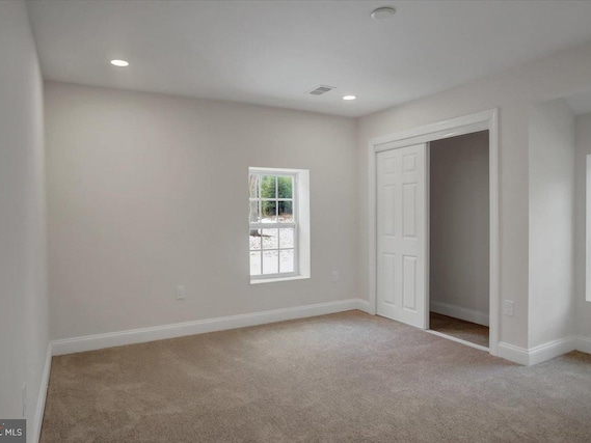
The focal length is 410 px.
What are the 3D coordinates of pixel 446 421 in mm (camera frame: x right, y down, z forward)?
(907, 1209, 2510)

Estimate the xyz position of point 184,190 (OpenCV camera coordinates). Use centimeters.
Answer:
(-114, -32, 420)

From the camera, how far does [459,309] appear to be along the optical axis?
5072 mm

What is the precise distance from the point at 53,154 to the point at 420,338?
3846 mm

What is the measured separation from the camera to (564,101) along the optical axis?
3.54 m

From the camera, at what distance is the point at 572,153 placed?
375cm

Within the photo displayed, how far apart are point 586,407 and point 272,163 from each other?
11.4ft

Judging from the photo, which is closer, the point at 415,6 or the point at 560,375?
the point at 415,6

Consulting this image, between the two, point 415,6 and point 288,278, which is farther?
point 288,278

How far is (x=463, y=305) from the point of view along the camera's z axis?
198 inches

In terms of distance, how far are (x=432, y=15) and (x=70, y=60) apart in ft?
8.74

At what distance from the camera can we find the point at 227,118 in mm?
4435

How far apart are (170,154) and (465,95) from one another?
2882mm

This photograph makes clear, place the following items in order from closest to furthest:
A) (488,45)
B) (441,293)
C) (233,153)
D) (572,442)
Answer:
(572,442) < (488,45) < (233,153) < (441,293)

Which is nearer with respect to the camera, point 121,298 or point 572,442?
point 572,442

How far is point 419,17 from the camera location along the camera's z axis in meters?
2.59

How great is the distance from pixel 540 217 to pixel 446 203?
179cm

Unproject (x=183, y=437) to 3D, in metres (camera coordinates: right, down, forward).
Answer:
(-0.64, 1.23, 2.33)

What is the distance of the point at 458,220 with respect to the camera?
16.7 feet

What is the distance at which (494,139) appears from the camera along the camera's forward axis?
359cm

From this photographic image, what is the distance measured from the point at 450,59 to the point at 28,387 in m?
3.55

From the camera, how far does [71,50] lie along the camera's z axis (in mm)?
2979

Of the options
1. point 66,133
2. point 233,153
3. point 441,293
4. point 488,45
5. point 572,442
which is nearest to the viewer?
point 572,442
